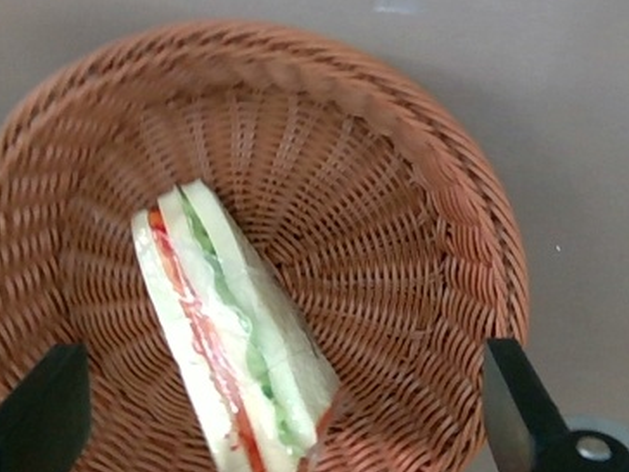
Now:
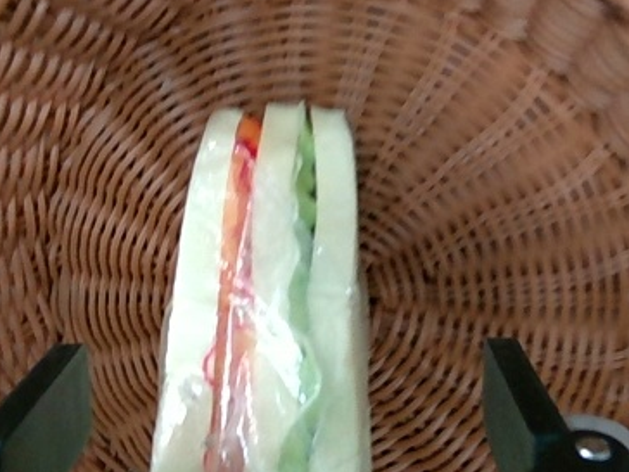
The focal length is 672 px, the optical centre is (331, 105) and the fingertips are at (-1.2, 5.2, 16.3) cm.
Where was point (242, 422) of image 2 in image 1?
[222, 360]
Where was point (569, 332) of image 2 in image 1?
[402, 266]
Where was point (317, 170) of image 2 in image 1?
[200, 219]
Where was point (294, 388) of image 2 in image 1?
[240, 331]
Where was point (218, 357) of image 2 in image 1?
[198, 340]
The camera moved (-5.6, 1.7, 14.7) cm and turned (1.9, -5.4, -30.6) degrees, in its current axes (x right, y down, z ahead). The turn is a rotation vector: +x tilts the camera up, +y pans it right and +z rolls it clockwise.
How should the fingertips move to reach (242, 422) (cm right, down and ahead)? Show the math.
In image 1: (222, 360)
Lens distortion: small
Without the rotation = (222, 360) rotated by (-1.9, 5.4, 30.6) degrees = (164, 305)
Disparity in y = 305 - 422 = -117 px
Pixels from centre = 305 - 105 = 200 px
Depth = (focal length * move down - pixels from centre * move ahead) / disparity = (672 * 1.7 - 200 * 14.7) / (-117) = (1142.4 - 2940) / (-117) = -1797.6 / (-117) = 15.4 cm
Right of the camera = (x - centre x) * depth / focal length = (242 - 331) * 15.4 / 672 = -2.0 cm
Down from the camera = (y - centre y) * depth / focal length = (422 - 105) * 15.4 / 672 = 7.3 cm
Offset = (right, down, depth) - fingertips = (-2.0, 7.3, 15.4) - (-1.2, 5.2, 16.3) = (-0.8, 2.1, -0.9) cm
If I closed now, would that point be between the fingertips? no
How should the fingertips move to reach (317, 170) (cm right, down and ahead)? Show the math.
In image 1: (200, 219)
Lens distortion: small
Without the rotation = (200, 219) rotated by (-1.9, 5.4, 30.6) degrees = (217, 174)
Disparity in x = 217 - 317 = -100 px
Pixels from centre = 217 - 331 = -114 px
Depth = (focal length * move right - pixels from centre * move ahead) / disparity = (672 * (-5.6) - (-114) * 14.7) / (-100) = (-3763.2 - (-1675.8)) / (-100) = -2087.4 / (-100) = 20.9 cm
Right of the camera = (x - centre x) * depth / focal length = (317 - 331) * 20.9 / 672 = -0.4 cm
Down from the camera = (y - centre y) * depth / focal length = (170 - 105) * 20.9 / 672 = 2.0 cm
Offset = (right, down, depth) - fingertips = (-0.4, 2.0, 20.9) - (-1.2, 5.2, 16.3) = (0.8, -3.2, 4.6) cm
If I closed now, would that point be between the fingertips? no
